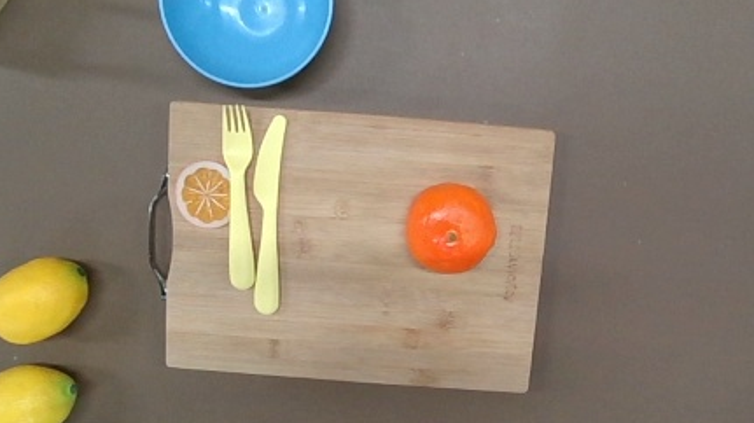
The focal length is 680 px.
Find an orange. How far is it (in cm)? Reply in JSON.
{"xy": [448, 229], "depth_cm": 53.6}
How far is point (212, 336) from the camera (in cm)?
60.4
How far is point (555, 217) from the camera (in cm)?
60.6
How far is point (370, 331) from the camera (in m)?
0.61
